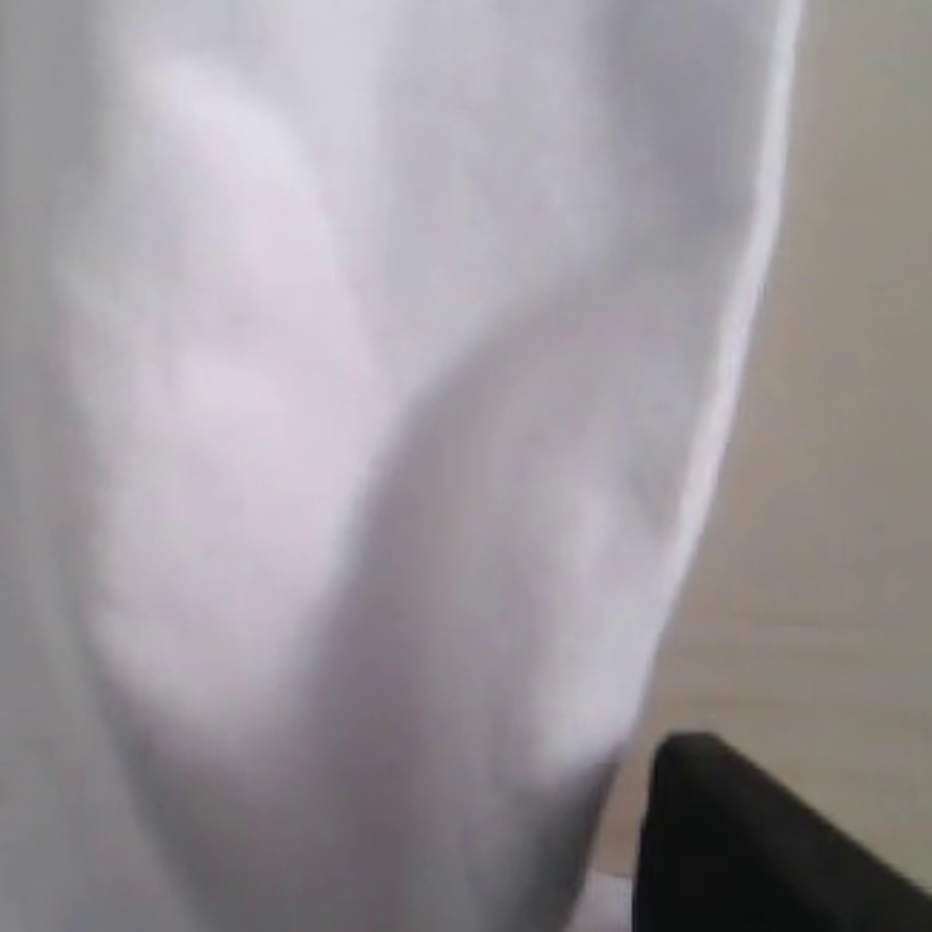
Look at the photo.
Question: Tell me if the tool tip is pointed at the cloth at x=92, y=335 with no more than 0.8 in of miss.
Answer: No

